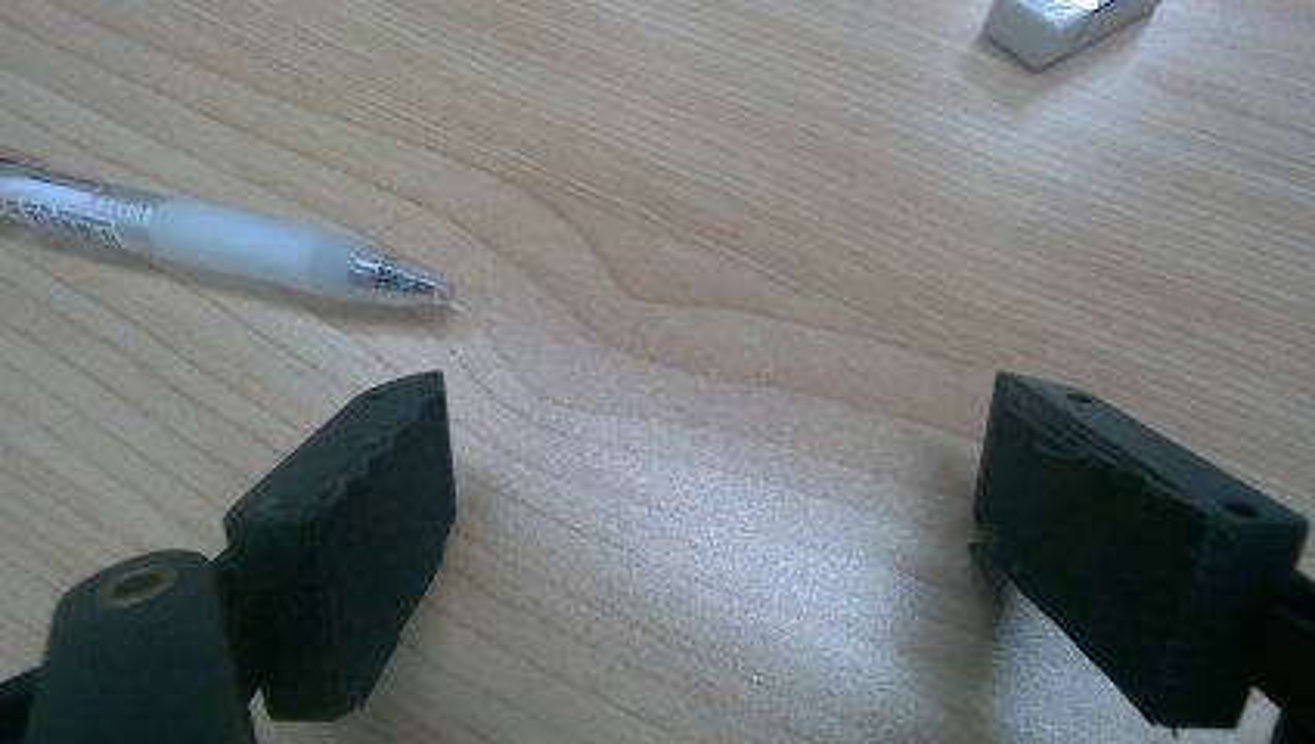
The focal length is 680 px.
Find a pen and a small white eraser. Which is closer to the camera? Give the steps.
Pen: pixel (181, 230), depth ≈ 11.7 cm
Small white eraser: pixel (1037, 38), depth ≈ 14.5 cm
Compare the depths: 11.7 < 14.5
Answer: pen
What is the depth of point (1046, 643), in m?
0.09
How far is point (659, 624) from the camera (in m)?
0.10
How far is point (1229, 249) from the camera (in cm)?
12.6
